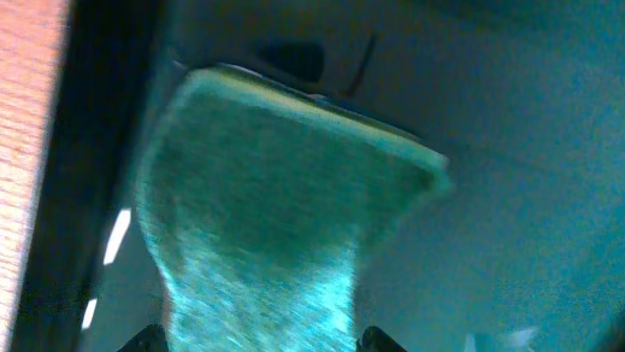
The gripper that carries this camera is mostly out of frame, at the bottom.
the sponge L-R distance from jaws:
right by 0.5 cm
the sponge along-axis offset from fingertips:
1.3 cm
